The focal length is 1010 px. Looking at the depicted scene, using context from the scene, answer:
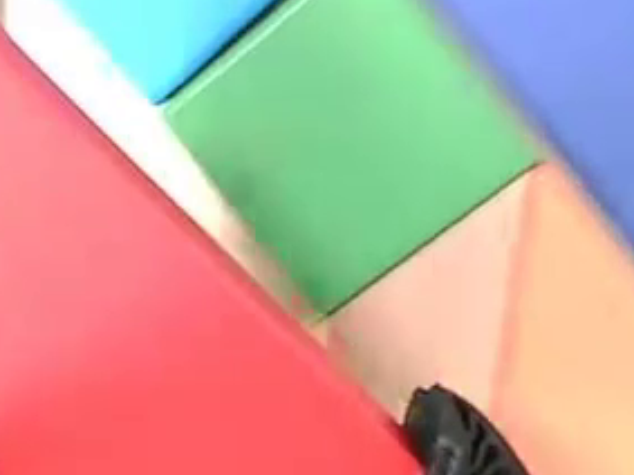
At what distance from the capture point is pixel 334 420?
11.9 cm

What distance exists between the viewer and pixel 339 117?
0.14 meters

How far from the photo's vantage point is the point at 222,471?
4.74 inches

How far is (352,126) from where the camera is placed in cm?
13.7

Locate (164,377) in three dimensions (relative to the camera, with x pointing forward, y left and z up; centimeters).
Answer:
(11.8, 1.8, -1.7)

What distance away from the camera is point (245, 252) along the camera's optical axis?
147 millimetres

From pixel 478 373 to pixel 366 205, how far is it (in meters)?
0.03

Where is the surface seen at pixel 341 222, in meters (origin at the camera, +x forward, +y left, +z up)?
(0.140, -0.003, 0.002)

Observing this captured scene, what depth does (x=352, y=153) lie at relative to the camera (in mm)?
138

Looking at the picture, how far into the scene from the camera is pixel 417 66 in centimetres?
13.5

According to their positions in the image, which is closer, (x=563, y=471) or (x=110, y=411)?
(x=110, y=411)

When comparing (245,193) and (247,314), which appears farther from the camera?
(245,193)

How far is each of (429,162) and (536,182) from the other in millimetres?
15

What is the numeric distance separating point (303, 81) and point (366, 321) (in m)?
0.04

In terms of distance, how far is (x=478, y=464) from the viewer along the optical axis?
0.12 m

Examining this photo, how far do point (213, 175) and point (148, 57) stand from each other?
0.060ft
